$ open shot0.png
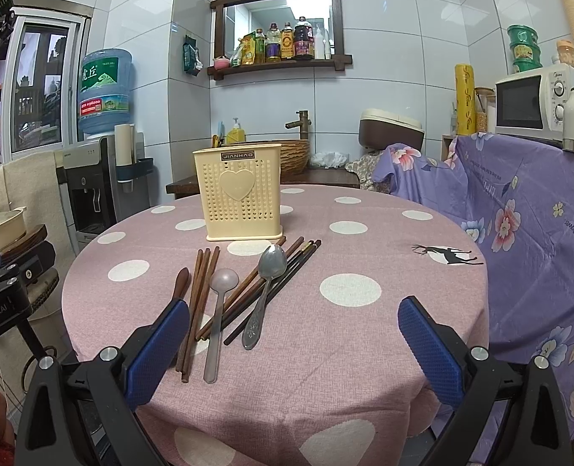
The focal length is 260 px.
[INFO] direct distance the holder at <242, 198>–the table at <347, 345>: 28.4 centimetres
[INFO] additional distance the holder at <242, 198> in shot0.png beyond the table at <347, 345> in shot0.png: 20.5 centimetres
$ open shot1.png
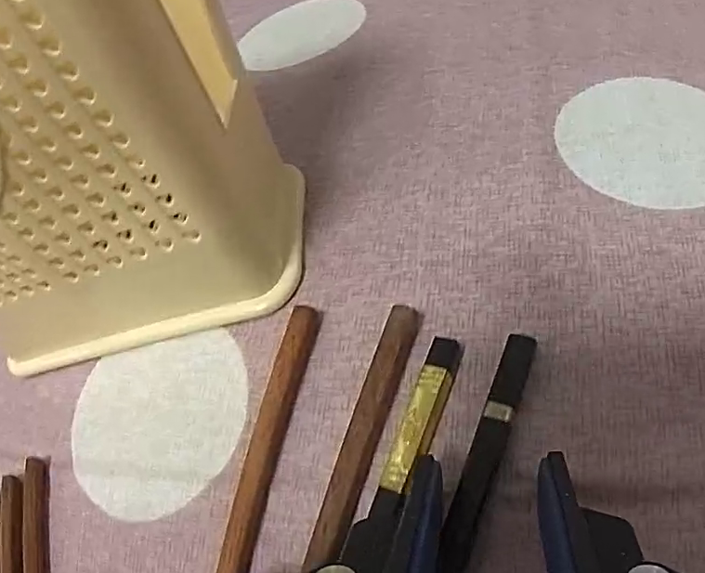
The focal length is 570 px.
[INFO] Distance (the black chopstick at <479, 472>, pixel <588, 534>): 4.3 centimetres
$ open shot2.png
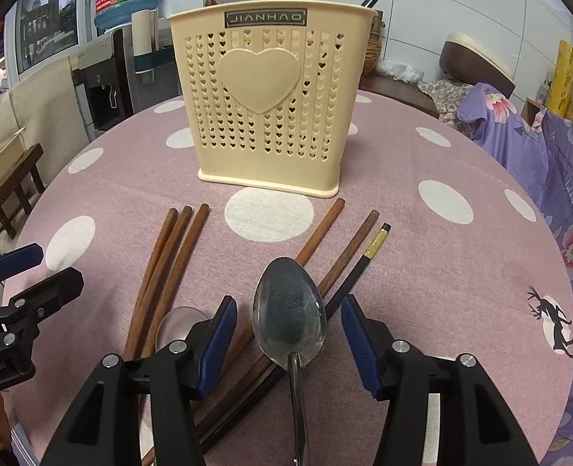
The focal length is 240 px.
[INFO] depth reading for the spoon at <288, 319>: 10.5 centimetres
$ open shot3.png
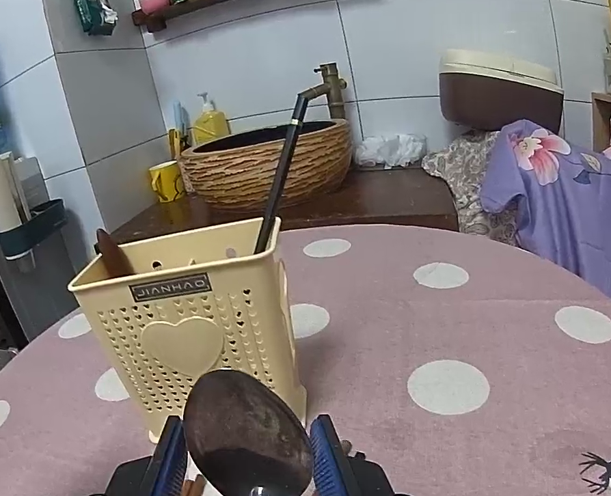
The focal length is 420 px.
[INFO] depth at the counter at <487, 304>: 42.8 centimetres
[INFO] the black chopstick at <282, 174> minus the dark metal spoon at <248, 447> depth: 19.3 centimetres
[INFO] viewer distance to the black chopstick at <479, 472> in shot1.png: 12.2 centimetres
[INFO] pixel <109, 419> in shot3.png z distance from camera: 33.8 centimetres
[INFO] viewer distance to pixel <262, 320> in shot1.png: 17.3 centimetres
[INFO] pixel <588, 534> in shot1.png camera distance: 8.0 centimetres
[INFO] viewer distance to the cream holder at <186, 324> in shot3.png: 25.5 centimetres
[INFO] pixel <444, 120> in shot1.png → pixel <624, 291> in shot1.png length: 9.5 centimetres
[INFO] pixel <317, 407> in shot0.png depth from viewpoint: 14.8 centimetres
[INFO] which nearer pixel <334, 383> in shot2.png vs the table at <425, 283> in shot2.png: pixel <334, 383> in shot2.png
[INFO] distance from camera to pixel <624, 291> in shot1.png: 14.0 centimetres
